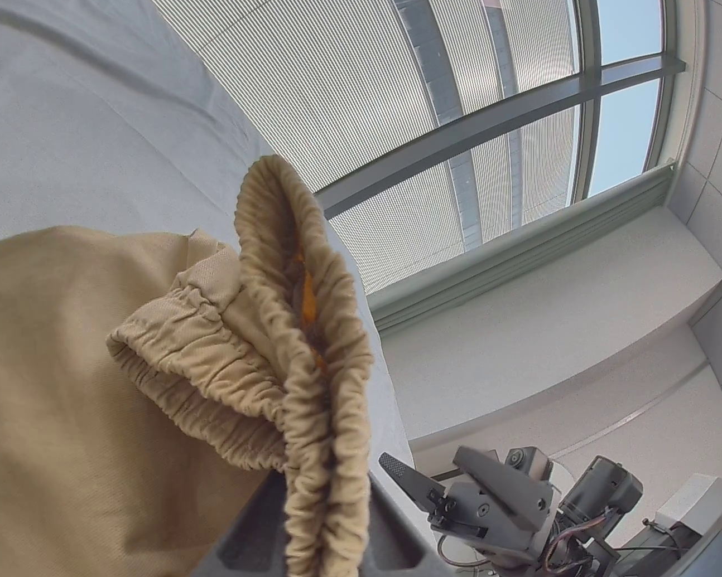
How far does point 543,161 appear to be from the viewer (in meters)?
1.499

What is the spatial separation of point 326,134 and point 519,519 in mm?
1322

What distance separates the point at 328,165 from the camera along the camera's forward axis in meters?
1.282

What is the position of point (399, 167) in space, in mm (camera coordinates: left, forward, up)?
(-183, 1288, 552)

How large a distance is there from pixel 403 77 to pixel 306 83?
0.405 meters

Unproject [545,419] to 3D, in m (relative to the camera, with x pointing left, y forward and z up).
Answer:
(-1.514, 2.009, -1.003)

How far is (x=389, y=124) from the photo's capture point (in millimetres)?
1213

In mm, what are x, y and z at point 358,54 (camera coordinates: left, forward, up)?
(-21, 943, 891)

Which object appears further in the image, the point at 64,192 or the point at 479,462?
the point at 64,192

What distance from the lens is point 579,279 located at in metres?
1.844

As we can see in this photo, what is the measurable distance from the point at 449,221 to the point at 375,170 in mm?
578

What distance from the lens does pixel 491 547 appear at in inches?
5.95

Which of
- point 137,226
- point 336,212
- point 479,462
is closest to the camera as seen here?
point 479,462

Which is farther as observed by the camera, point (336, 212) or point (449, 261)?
point (449, 261)

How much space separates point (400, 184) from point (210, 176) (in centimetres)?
109.3

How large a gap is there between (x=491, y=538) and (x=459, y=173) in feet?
5.045

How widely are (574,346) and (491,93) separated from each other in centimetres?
157.3

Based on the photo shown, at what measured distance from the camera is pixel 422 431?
1769mm

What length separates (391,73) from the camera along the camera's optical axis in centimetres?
103.7

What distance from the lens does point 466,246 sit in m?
1.829

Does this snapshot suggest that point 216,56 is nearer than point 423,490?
No

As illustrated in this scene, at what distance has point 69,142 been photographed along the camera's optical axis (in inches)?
7.13

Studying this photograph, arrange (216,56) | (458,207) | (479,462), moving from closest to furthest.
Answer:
(479,462)
(216,56)
(458,207)
